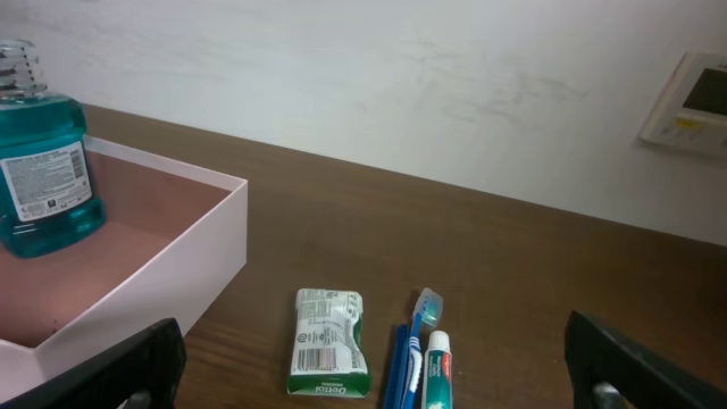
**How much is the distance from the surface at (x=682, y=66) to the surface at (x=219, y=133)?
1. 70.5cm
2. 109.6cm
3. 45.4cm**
1

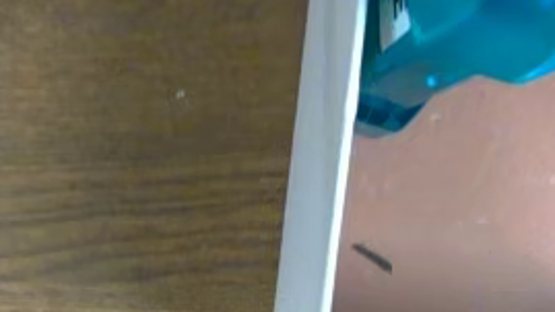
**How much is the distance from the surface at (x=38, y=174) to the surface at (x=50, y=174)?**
0.4cm.

